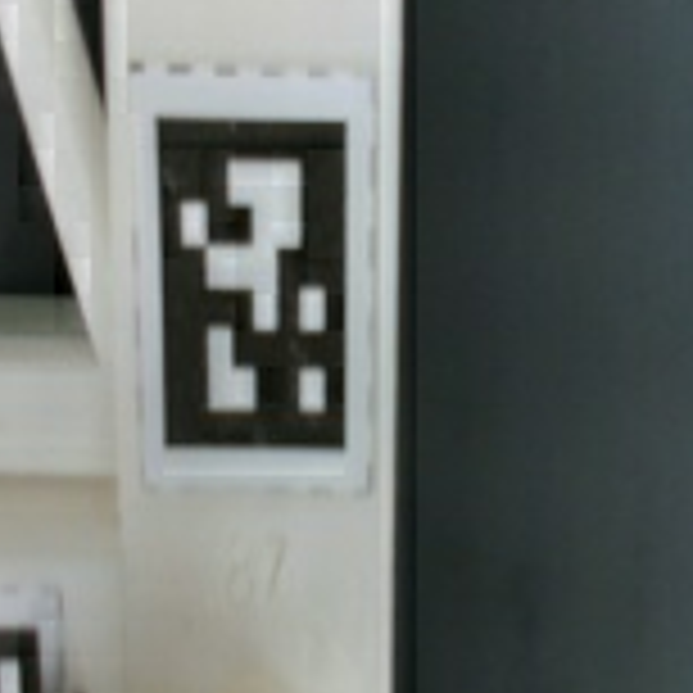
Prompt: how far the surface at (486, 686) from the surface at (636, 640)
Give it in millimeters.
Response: 39 millimeters

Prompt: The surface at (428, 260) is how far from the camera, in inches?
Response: 6.9 inches

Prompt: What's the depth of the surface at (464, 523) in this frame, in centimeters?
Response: 18.2 centimeters

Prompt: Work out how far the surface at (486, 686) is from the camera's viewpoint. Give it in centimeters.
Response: 18.7 centimeters

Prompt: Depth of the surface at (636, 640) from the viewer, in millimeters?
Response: 184 millimeters

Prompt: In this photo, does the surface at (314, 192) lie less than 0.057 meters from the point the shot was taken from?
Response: No

